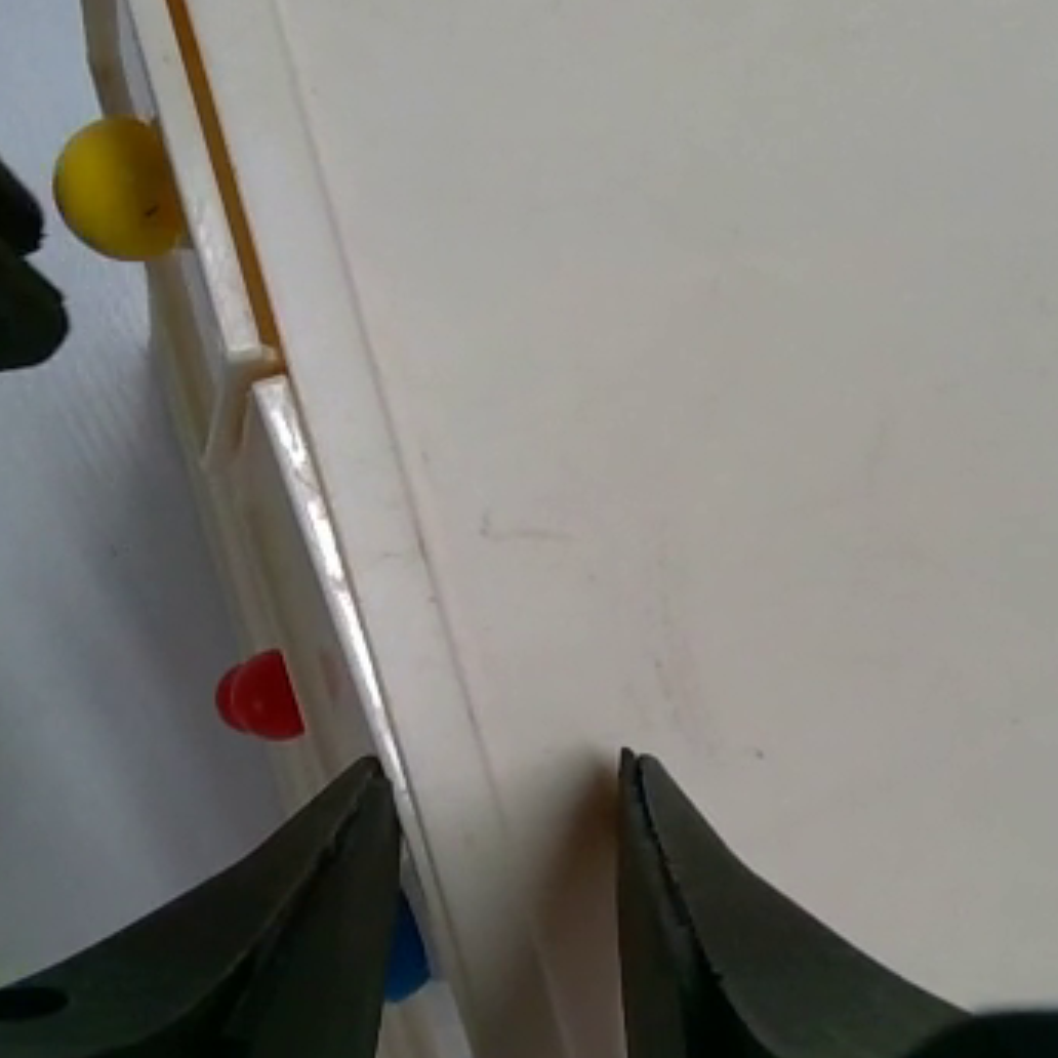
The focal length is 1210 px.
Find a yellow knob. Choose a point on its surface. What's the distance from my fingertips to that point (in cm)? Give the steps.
Where the fingertips would meet: at (506, 782), depth: about 14.9 cm
Yellow knob: at (115, 198), depth: about 16.1 cm
Ahead = object depth - fingertip depth = 16.1 - 14.9 = 1.2 cm
Right of the fingertips: about -5.3 cm
Down from the fingertips: about -7.7 cm
Straight-line distance = sqrt(ahead^2 + right^2 + down^2) = sqrt(1.2^2 + (-5.3)^2 + (-7.7)^2) = 9.4 cm
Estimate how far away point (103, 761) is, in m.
0.349
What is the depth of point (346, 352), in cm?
13.7
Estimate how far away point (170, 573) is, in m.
0.357
